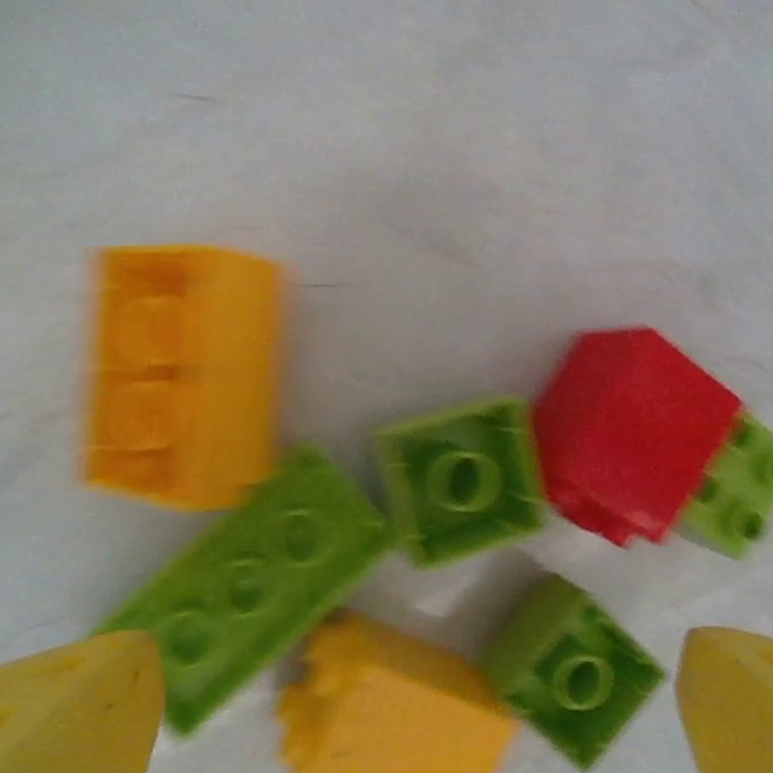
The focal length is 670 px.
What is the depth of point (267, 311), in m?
0.129
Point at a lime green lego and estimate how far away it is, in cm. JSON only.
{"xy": [277, 563], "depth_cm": 14.6}
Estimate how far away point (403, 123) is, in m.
0.159
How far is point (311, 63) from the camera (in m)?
0.152
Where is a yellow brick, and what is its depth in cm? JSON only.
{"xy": [398, 732], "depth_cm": 13.5}
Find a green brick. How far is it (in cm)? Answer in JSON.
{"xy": [565, 666], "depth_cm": 15.5}
